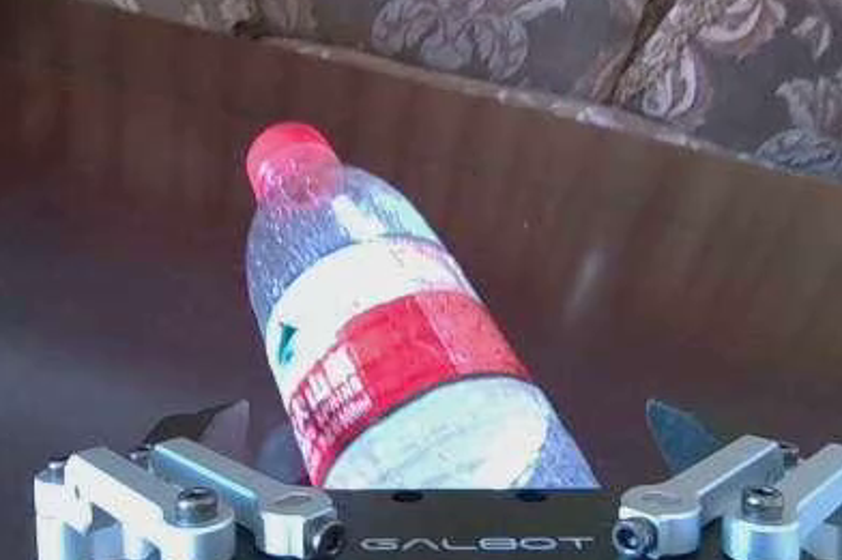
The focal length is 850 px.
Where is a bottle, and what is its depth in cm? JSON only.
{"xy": [394, 350], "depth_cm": 20.9}
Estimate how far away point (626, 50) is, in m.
1.350
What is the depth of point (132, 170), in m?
0.350
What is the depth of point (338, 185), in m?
0.268
